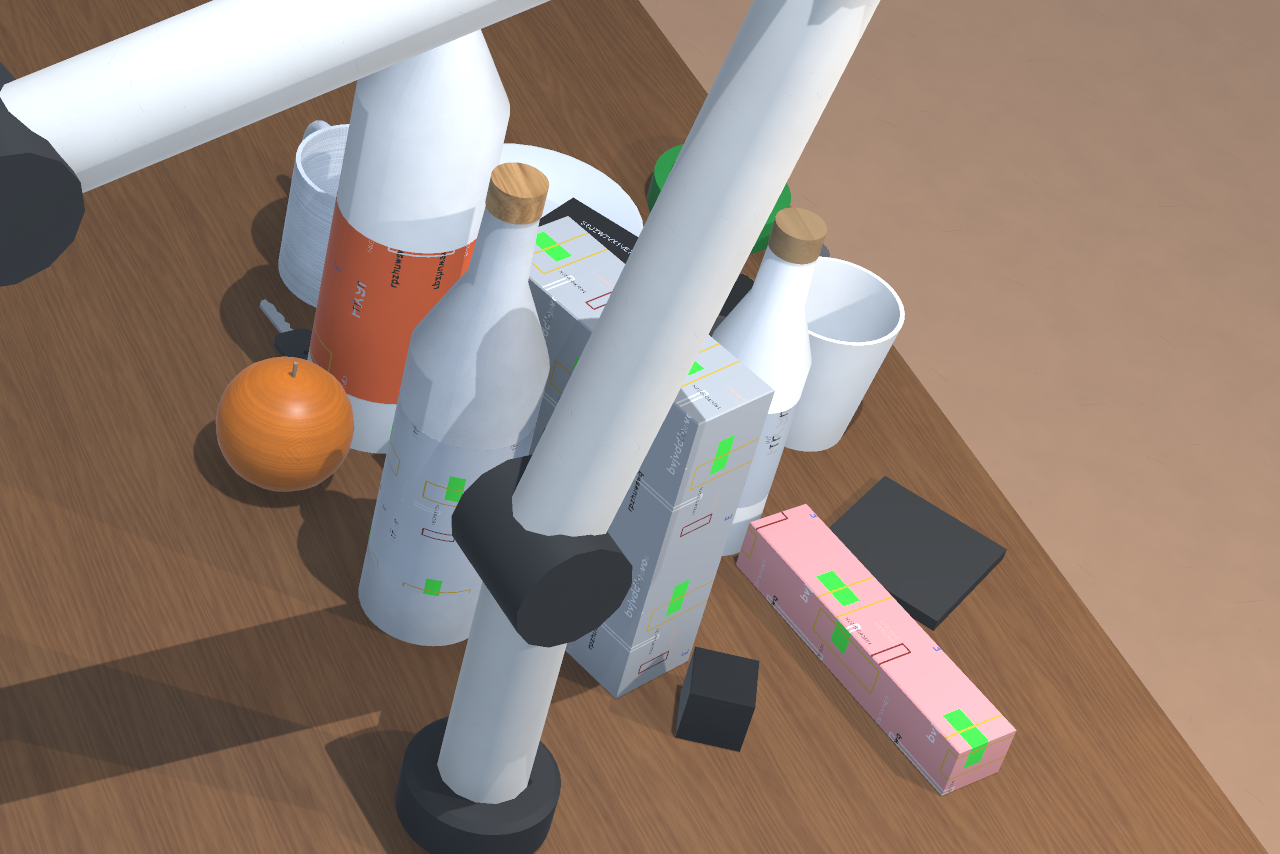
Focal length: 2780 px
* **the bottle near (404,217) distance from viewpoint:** 1.57 m.
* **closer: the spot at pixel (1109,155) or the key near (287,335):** The key near (287,335).
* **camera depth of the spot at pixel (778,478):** 1.75 m.
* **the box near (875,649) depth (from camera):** 1.60 m.
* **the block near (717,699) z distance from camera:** 1.54 m.
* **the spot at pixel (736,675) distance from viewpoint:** 1.56 m.
